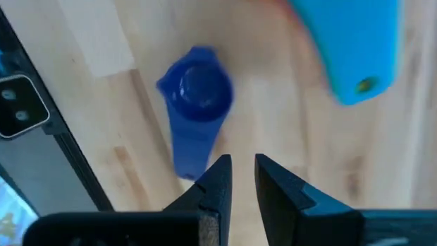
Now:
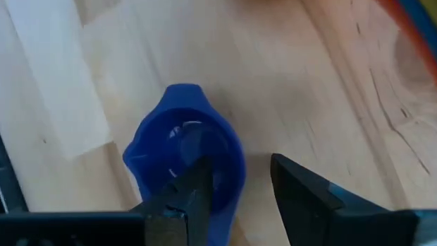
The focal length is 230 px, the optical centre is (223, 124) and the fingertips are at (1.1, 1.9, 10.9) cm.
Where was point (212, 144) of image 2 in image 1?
[212, 81]
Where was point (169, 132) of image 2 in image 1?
[186, 70]
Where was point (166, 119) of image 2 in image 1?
[187, 65]
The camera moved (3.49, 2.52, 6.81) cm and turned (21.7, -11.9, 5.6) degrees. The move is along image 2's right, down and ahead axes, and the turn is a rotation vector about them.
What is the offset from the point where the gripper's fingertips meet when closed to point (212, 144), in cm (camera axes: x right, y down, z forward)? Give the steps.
Same point in image 1: (212, 81)
Lens distortion: small
With the camera's turn undone = (212, 81) rotated by (-21.7, 11.9, -5.6) degrees = (261, 168)
Disparity in x = 261 − 212 = 49 px
Pixels from centre = 261 − 223 = 38 px
Depth = (focal length × move right − pixels from centre × move ahead) ÷ disparity = (230 × 3.49 − 38 × 6.81) ÷ 49 = (802.7 − 258.78) ÷ 49 = 543.92 ÷ 49 = 11.1 cm
Right of the camera = (x − centre x) × depth ÷ focal length = (212 − 223) × 11.1 ÷ 230 = -0.5 cm
Down from the camera = (y − centre y) × depth ÷ focal length = (144 − 124) × 11.1 ÷ 230 = 1.0 cm
From the fingertips = (right, down, depth) − fingertips = (-0.5, 1.0, 11.1) − (1.1, 1.9, 10.9) = (-1.6, -0.9, 0.2) cm
Between the fingers? yes
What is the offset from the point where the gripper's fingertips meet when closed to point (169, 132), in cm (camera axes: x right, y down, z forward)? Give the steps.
Same point in image 1: (186, 70)
Lens distortion: small
With the camera's turn undone = (186, 70) rotated by (-21.7, 11.9, -5.6) degrees = (234, 160)
Disparity in x = 234 − 169 = 65 px
Pixels from centre = 234 − 223 = 11 px
Depth = (focal length × move right − pixels from centre × move ahead) ÷ disparity = (230 × 3.49 − 11 × 6.81) ÷ 65 = (802.7 − 74.91) ÷ 65 = 727.79 ÷ 65 = 11.2 cm
Right of the camera = (x − centre x) × depth ÷ focal length = (169 − 223) × 11.2 ÷ 230 = -2.6 cm
Down from the camera = (y − centre y) × depth ÷ focal length = (132 − 124) × 11.2 ÷ 230 = 0.4 cm
From the fingertips = (right, down, depth) − fingertips = (-2.6, 0.4, 11.2) − (1.1, 1.9, 10.9) = (-3.7, -1.5, 0.3) cm
Between the fingers? maybe
